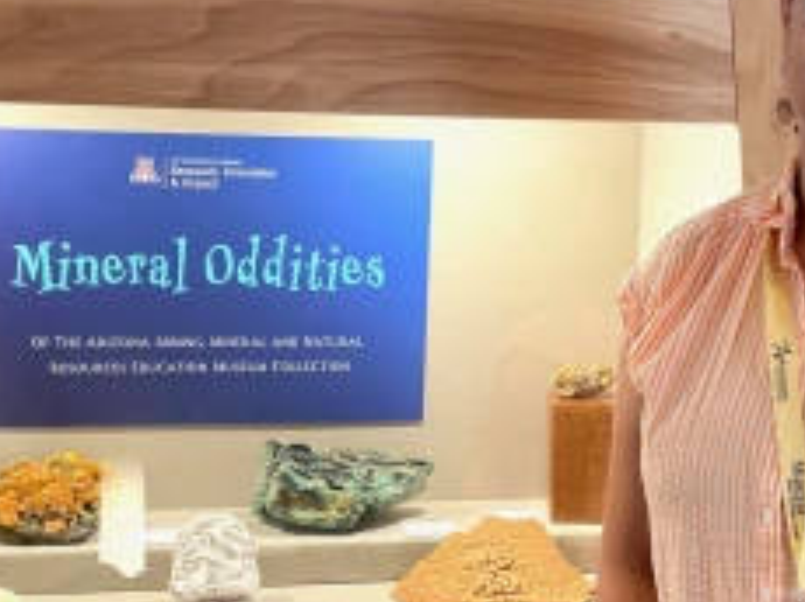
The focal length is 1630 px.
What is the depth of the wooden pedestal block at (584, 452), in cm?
190.4
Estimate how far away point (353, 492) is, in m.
1.887
